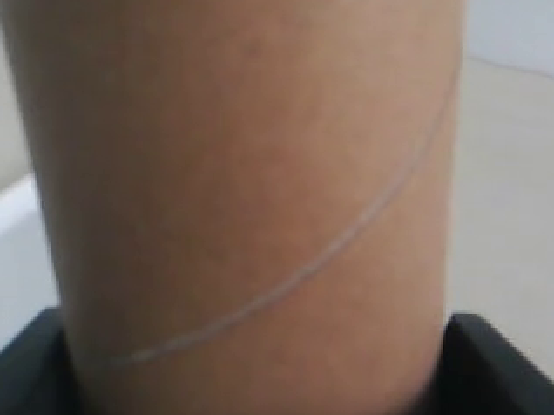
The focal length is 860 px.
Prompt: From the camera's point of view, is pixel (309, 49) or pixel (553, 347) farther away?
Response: I'd go with pixel (553, 347).

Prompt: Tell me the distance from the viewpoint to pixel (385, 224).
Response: The depth is 8.9 cm.

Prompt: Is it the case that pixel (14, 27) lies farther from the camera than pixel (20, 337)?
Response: No.

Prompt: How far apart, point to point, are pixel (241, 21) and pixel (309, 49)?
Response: Just about 0.7 cm.

